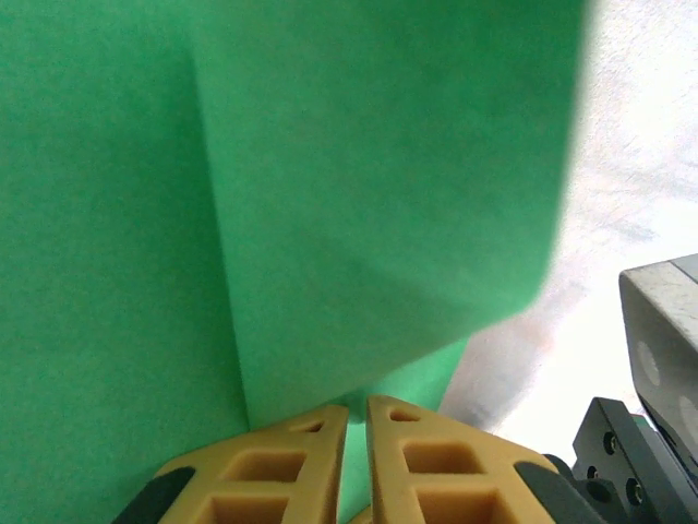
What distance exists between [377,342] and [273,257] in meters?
0.036

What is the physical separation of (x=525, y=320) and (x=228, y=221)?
0.108 meters

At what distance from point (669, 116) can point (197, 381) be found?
155mm

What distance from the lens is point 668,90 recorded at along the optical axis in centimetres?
12.2

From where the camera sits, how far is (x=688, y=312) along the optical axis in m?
0.081

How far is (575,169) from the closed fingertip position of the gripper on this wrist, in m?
0.083

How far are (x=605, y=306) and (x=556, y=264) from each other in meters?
0.083

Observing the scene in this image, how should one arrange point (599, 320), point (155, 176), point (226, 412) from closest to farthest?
point (155, 176) < point (226, 412) < point (599, 320)

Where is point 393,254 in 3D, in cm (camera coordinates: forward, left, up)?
(8.4, -1.0, 0.1)

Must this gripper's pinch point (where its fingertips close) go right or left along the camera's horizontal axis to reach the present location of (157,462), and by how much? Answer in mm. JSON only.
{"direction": "left", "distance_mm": 30}

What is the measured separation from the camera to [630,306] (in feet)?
0.331

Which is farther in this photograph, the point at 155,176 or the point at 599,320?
the point at 599,320

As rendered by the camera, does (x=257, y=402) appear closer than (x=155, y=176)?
No

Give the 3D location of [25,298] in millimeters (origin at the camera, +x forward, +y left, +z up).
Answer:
(47, 35, -4)

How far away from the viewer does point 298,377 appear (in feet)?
0.264

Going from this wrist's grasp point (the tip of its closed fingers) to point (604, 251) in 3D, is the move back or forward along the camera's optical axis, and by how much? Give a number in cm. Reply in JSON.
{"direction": "forward", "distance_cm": 6.0}

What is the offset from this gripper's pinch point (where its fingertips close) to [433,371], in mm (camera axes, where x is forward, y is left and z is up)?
(18, -23, 5)

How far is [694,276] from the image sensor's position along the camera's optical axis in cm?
8.7

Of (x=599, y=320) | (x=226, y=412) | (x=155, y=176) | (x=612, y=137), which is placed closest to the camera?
(x=155, y=176)

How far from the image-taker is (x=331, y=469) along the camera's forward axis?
2.60 inches

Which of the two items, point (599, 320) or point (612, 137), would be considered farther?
point (599, 320)

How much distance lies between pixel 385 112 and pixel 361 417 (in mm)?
68

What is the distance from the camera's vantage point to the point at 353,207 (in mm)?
74

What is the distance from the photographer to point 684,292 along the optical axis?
0.085 metres

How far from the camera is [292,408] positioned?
3.29 inches

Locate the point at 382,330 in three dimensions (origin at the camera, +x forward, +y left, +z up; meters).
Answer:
(0.091, -0.008, -0.015)

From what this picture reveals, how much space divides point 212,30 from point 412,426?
68mm
